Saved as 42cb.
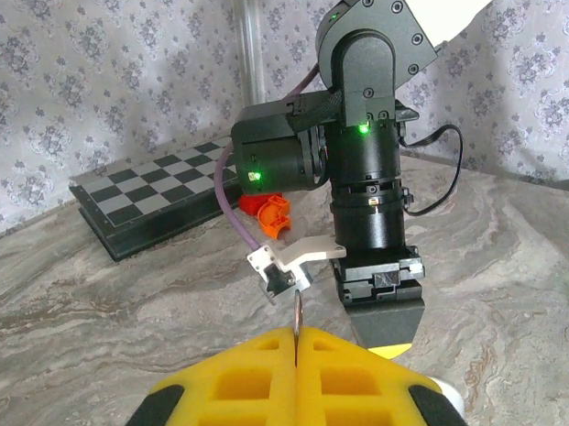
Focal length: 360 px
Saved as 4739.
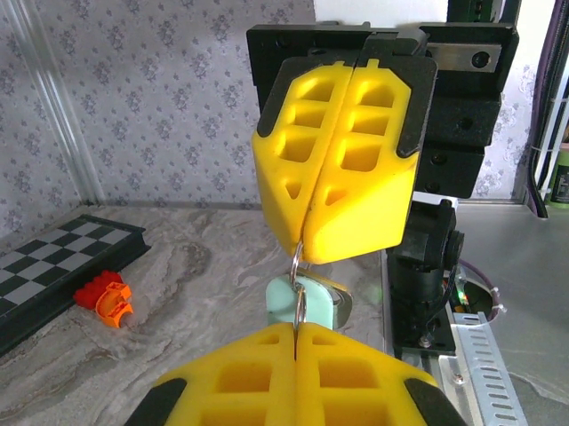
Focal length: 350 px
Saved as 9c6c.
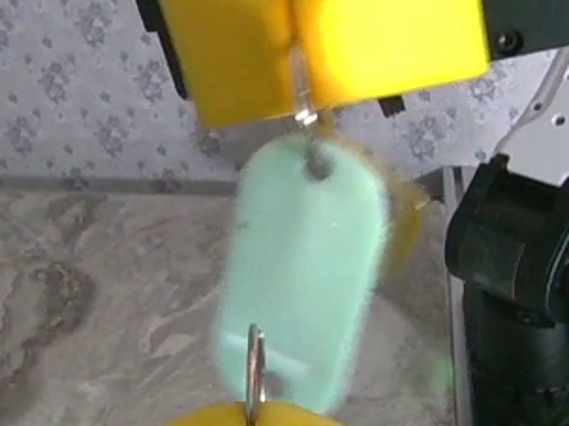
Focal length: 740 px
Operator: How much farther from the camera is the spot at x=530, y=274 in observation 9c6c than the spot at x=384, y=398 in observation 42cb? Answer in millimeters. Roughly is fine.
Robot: 346 mm
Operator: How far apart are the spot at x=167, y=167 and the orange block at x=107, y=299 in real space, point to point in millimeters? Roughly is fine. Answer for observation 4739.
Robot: 413 mm
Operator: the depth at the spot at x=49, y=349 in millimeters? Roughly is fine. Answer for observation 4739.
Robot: 452 mm
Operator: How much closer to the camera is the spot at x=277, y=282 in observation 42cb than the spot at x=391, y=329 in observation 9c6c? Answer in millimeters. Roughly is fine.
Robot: 274 mm
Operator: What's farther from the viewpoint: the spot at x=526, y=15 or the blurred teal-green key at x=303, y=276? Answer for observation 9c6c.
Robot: The spot at x=526, y=15
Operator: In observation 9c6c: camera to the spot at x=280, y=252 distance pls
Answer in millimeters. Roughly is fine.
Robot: 104 mm
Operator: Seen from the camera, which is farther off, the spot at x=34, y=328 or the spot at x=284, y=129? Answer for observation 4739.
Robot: The spot at x=34, y=328
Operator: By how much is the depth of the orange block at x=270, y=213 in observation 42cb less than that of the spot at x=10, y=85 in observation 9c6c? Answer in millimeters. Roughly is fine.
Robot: 294 mm
